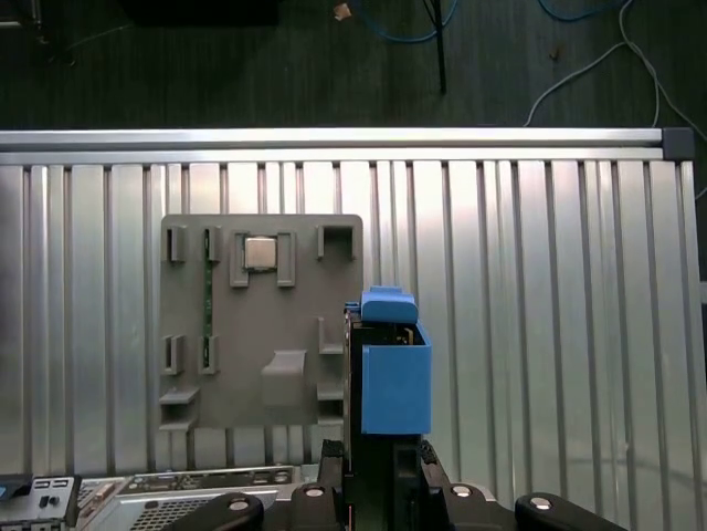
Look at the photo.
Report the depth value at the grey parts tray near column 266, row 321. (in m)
around 0.445 m
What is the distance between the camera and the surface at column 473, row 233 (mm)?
around 475 mm
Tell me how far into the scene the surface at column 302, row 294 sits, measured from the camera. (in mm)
around 449 mm
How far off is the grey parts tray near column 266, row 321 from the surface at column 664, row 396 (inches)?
around 17.6 in
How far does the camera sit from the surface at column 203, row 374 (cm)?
around 43.7 cm
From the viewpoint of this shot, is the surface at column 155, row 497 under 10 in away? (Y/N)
N
